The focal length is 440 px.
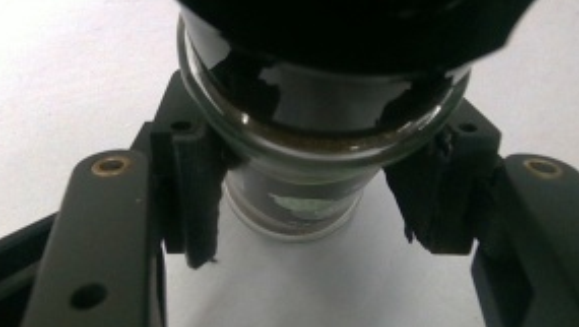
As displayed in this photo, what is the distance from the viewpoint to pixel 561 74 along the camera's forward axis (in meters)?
0.151

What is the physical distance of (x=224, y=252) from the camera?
5.04 inches

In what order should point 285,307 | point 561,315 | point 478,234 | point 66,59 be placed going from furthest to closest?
point 66,59
point 285,307
point 478,234
point 561,315

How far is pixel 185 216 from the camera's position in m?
0.063

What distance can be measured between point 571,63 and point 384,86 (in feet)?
0.471

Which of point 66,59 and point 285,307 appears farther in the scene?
point 66,59

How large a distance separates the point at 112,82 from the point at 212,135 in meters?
0.096

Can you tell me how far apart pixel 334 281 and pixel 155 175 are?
8.0 centimetres

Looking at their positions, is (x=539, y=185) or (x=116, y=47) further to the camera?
(x=116, y=47)

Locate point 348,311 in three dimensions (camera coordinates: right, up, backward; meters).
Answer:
(0.016, -0.041, -0.125)

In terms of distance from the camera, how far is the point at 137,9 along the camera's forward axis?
5.99 inches

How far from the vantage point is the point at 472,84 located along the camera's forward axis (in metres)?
0.148

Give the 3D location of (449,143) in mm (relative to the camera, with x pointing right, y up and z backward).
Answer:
(22, 3, -62)

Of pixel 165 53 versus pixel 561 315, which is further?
pixel 165 53

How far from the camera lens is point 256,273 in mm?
127

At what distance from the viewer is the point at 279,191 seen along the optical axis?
0.072 m

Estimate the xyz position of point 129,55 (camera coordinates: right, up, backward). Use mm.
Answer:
(-55, 37, -146)

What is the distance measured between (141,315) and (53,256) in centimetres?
1.2

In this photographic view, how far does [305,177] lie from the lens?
58 millimetres

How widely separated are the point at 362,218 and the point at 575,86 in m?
0.087

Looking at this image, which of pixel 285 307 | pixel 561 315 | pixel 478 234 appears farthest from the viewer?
pixel 285 307

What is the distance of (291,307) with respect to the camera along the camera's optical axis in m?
0.124

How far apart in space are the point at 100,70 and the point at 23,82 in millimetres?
25
